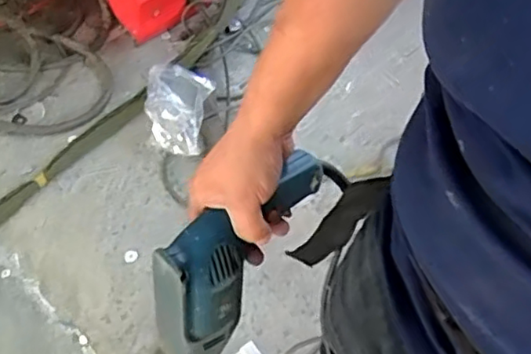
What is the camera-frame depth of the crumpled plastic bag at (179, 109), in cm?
152.4
